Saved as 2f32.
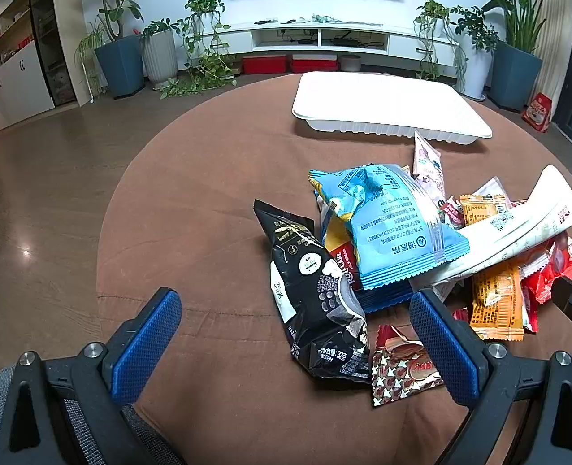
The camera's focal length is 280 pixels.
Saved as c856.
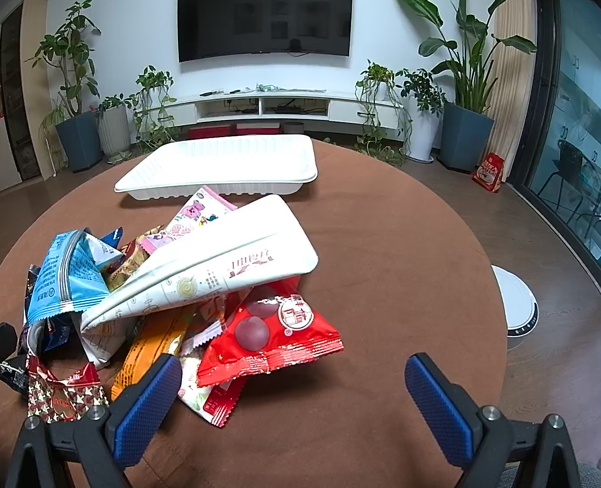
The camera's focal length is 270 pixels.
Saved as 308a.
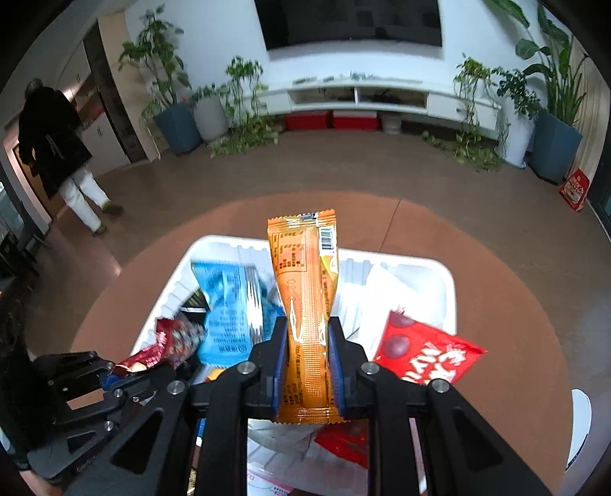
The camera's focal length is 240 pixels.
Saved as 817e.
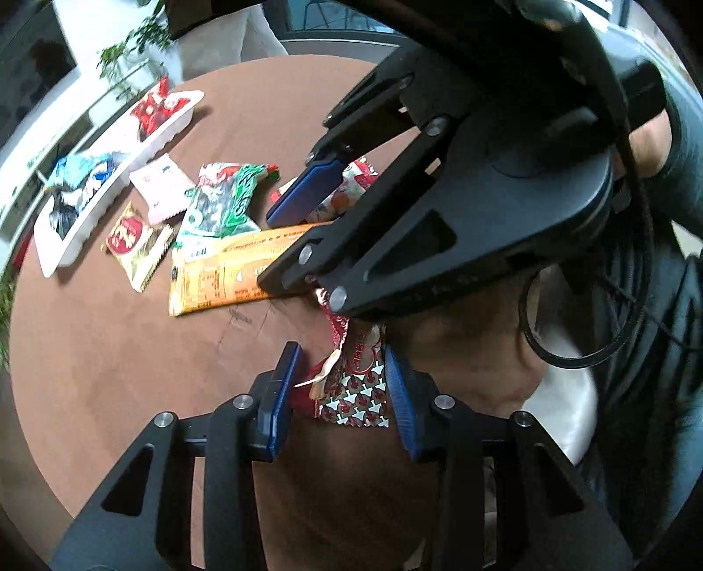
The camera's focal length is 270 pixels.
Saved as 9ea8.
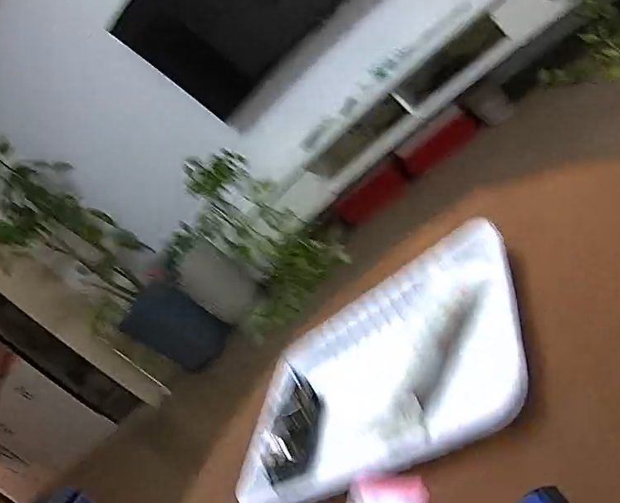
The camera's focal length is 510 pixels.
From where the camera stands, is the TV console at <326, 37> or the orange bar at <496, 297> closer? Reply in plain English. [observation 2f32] Of the TV console at <326, 37> and the orange bar at <496, 297>, nearest the camera position is the orange bar.
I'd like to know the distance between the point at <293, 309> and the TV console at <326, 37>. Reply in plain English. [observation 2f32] The 3D distance between the point at <293, 309> and the TV console at <326, 37> comes to 83.1 in.
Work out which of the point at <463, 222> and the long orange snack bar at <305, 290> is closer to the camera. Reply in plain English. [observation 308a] In the comparison between the point at <463, 222> and the long orange snack bar at <305, 290>, the closer to the camera is the long orange snack bar at <305, 290>.
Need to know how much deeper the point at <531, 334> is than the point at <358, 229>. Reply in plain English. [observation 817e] Along the optical axis, the point at <531, 334> lies beyond the point at <358, 229> by 1.9 in.
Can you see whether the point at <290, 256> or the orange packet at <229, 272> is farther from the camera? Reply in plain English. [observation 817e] Out of the point at <290, 256> and the orange packet at <229, 272>, the one further from the camera is the orange packet at <229, 272>.
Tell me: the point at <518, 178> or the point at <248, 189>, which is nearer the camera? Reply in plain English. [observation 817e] Comparing the point at <518, 178> with the point at <248, 189>, the nearer to the camera is the point at <518, 178>.
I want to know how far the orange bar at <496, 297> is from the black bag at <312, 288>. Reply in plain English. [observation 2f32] The real-world distance between the orange bar at <496, 297> and the black bag at <312, 288> is approximately 5.6 in.
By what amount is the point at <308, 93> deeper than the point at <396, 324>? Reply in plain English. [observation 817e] The difference in camera distance, the point at <308, 93> minus the point at <396, 324>, is 4.6 in.
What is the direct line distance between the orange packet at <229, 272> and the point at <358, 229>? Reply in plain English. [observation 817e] The distance from the orange packet at <229, 272> to the point at <358, 229> is 4.1 in.
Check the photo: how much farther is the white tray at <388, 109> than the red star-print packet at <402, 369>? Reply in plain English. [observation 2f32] Compared with the red star-print packet at <402, 369>, the white tray at <388, 109> is farther from the lens by 8.8 in.
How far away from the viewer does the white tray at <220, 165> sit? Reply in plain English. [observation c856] From the lens, the white tray at <220, 165> is about 17.0 in away.
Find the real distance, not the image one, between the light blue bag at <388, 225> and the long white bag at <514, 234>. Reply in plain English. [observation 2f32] The real-world distance between the light blue bag at <388, 225> and the long white bag at <514, 234> is approximately 4.4 in.
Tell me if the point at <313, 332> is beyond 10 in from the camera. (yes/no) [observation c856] no
